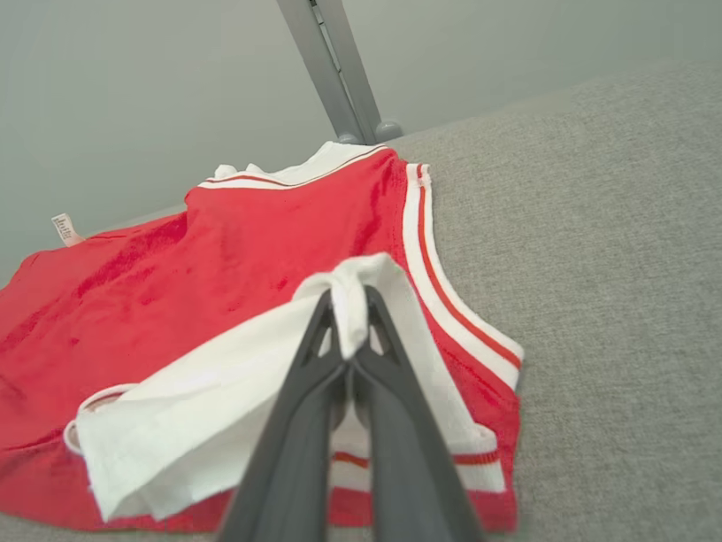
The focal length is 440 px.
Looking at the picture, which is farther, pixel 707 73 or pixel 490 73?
pixel 490 73

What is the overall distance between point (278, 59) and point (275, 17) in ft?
0.168

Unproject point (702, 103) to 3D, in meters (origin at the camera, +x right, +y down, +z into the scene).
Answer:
(0.190, -0.093, 0.246)

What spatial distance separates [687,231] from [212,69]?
56.9cm

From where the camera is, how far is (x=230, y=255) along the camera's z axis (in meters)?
0.255

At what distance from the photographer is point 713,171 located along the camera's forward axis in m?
0.206

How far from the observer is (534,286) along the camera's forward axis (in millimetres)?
191

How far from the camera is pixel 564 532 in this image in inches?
5.13

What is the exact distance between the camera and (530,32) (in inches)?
20.76

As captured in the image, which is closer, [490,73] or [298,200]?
[298,200]

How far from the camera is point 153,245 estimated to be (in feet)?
1.016

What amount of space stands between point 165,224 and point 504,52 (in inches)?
18.25

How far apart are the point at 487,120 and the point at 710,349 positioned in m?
0.218

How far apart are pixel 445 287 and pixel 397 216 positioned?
6.0 centimetres

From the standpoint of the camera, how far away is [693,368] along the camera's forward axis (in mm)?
150

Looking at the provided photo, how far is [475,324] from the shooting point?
0.180 meters

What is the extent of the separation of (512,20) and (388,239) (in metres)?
0.431

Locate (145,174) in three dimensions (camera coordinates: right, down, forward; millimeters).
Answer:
(-353, -158, 691)

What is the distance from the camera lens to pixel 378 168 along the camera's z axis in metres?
0.284

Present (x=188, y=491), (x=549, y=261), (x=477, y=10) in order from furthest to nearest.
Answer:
1. (x=477, y=10)
2. (x=549, y=261)
3. (x=188, y=491)

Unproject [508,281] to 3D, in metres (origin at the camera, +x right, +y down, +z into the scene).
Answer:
(0.065, 0.004, 0.198)

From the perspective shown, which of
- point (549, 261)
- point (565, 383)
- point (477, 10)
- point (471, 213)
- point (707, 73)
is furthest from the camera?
point (477, 10)
